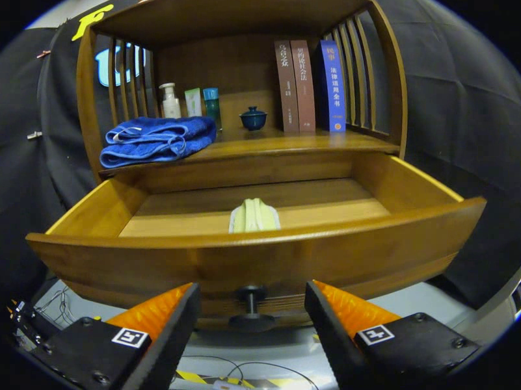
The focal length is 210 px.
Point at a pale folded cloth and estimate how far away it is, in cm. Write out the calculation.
Pixel: (254, 216)
Edge pixels: (230, 217), (277, 213)
Span in the image = √((277 - 230)² + (217 - 213)²) = 47 px
Real span ≈ 6.9 cm
Depth = focal length × real span / span in the image = 210 × 6.9 / 47 = 30.8 cm
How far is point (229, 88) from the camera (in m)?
0.537
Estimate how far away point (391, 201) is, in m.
0.318
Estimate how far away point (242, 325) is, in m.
0.123
